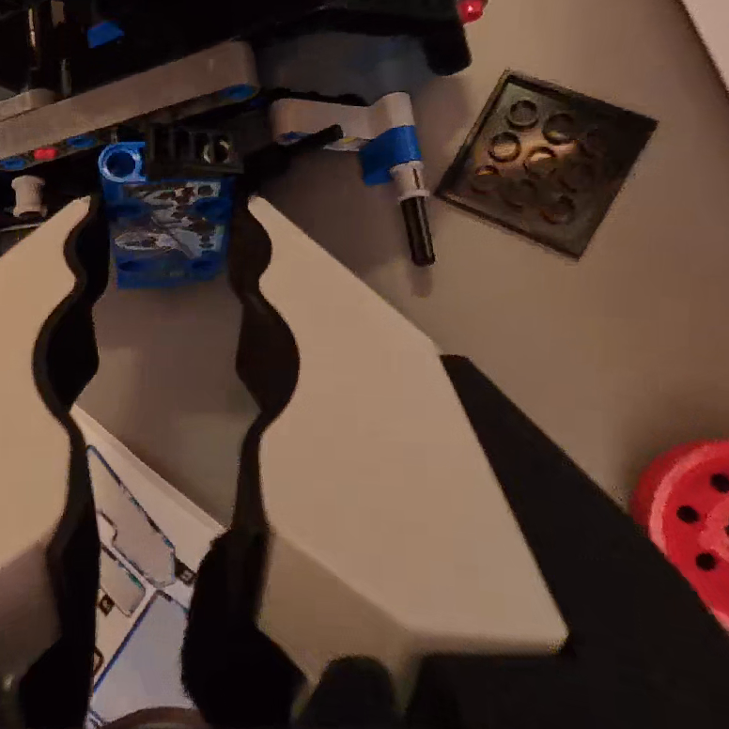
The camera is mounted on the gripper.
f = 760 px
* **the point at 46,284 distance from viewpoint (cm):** 9.7
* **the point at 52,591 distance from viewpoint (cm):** 6.8
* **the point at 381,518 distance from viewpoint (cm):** 7.8
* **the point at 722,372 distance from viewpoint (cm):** 16.9
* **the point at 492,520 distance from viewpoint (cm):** 8.1
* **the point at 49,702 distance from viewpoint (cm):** 17.4
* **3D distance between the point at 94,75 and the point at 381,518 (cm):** 9.7
